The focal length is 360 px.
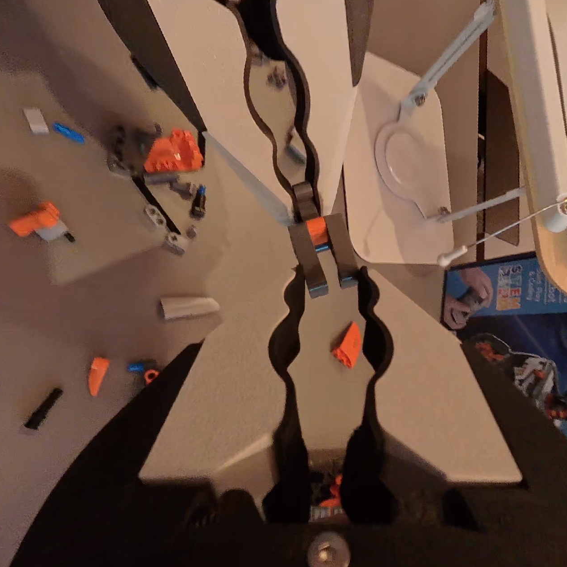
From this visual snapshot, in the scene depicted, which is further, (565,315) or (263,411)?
(565,315)

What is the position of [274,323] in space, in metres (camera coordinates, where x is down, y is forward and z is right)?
(0.011, 0.101, -0.002)

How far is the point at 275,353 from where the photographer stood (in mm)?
92

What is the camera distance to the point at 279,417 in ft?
0.238

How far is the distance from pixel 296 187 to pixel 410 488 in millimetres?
131

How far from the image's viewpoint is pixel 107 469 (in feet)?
0.219

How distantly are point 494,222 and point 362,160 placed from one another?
254 mm

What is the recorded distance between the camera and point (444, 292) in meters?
0.418

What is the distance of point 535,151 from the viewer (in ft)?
0.780

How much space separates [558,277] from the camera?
24.2cm

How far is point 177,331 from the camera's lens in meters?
0.269

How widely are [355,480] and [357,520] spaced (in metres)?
0.029

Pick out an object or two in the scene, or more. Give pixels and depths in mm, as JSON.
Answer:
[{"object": "assembly", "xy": [314, 229], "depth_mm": 159}]

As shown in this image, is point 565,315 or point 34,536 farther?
point 565,315

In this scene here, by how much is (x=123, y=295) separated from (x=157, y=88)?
6.01 inches

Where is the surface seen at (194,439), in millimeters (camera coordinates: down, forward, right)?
(30, 70, -17)

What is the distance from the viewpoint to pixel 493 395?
2.83 inches
